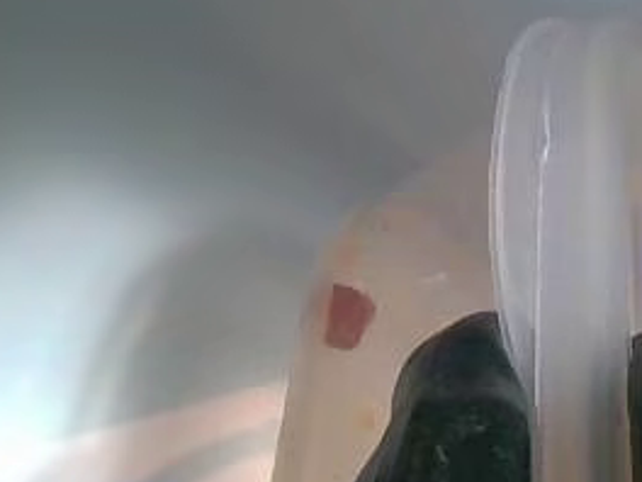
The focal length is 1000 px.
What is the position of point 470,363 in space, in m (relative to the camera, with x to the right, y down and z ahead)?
(0.012, 0.010, 0.081)

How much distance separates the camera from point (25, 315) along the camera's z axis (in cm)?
22.4

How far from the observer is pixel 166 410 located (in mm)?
238

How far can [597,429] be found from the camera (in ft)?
0.257

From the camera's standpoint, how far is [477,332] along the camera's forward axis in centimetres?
8.7

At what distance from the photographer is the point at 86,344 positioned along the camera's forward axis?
0.231m

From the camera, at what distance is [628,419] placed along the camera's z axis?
0.258 ft

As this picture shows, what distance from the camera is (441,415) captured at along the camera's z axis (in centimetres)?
7.2

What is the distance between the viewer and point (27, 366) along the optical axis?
0.223 m

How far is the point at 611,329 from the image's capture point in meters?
0.086
